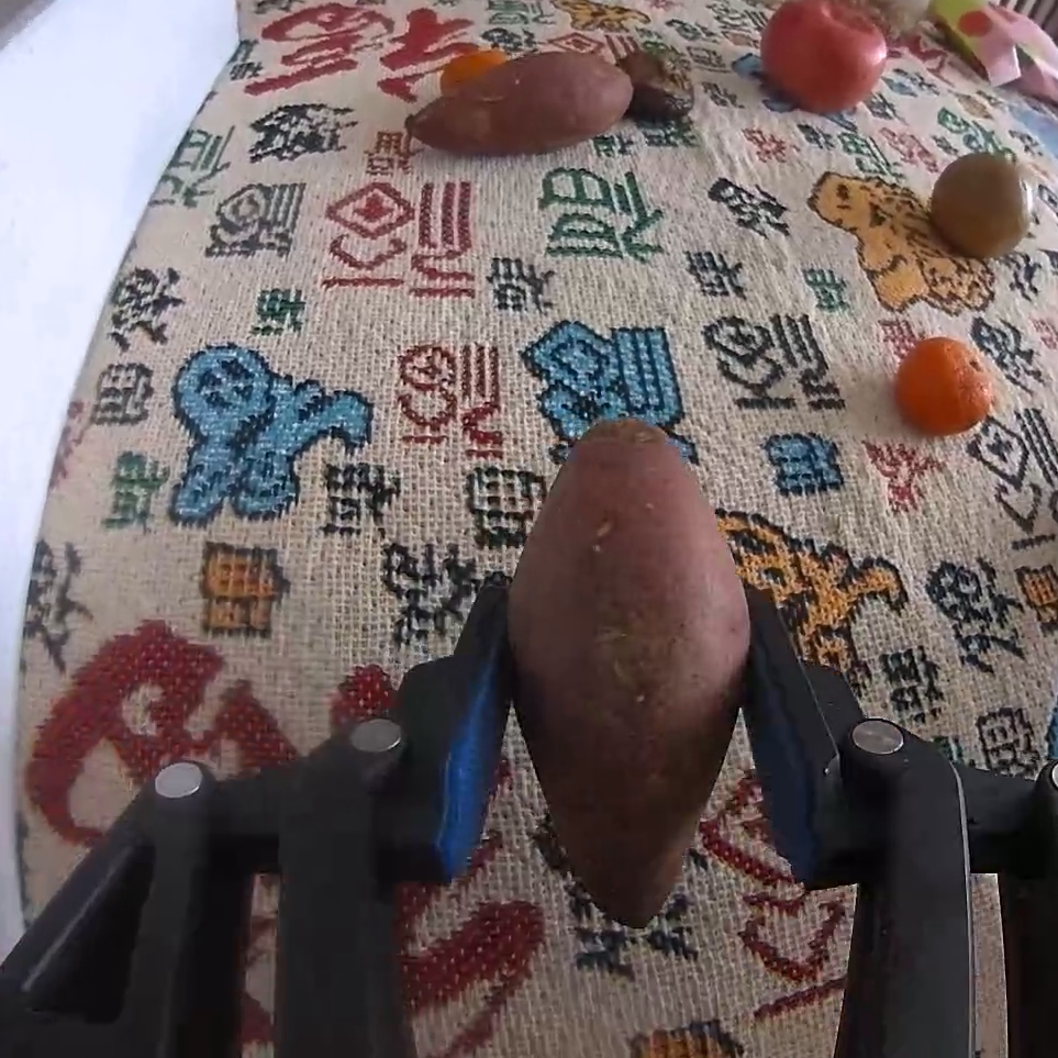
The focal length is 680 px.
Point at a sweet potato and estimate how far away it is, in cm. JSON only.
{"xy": [631, 663], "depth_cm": 9.1}
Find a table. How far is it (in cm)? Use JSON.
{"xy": [411, 322], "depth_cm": 19.1}
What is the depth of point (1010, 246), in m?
0.26
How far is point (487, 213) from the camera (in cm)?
22.6
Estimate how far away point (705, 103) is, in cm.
30.0
